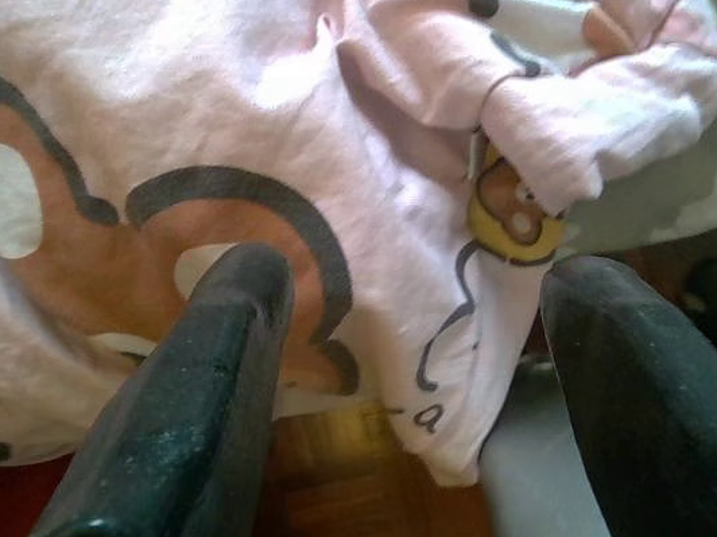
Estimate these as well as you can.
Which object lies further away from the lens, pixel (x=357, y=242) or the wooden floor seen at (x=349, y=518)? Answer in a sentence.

Depth comparison of pixel (x=357, y=242) and the wooden floor seen at (x=349, y=518): the farther is the wooden floor seen at (x=349, y=518).

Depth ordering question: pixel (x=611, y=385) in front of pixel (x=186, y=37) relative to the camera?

yes

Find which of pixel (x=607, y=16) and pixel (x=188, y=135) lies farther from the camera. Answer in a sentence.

Of pixel (x=607, y=16) and pixel (x=188, y=135), the one farther from the camera is pixel (x=607, y=16).

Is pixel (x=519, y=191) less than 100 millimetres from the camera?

no

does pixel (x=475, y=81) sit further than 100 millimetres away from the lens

yes

